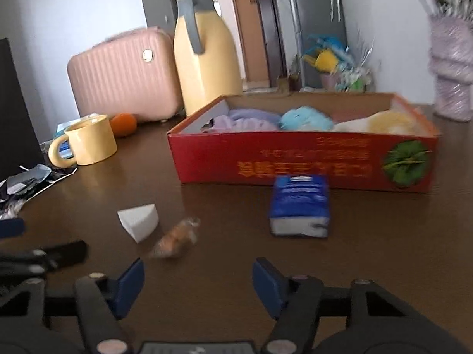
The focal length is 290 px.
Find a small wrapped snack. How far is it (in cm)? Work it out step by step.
Pixel: (176, 244)
Edges: (169, 230), (183, 249)
Size in pixels = sqrt((183 - 169)^2 + (249 - 230)^2) = 24 px
True size ≈ 2.3 cm
Depth = focal length * true size / size in pixels = 290 * 2.3 / 24 = 27.8 cm
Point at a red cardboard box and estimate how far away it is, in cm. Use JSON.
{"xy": [305, 157], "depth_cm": 30.0}
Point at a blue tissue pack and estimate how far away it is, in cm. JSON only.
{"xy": [300, 207], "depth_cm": 25.0}
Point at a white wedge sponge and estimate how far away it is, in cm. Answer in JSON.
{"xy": [139, 221], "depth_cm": 29.1}
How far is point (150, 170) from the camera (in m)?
0.454
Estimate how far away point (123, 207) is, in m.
0.366
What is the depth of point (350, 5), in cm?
194.3
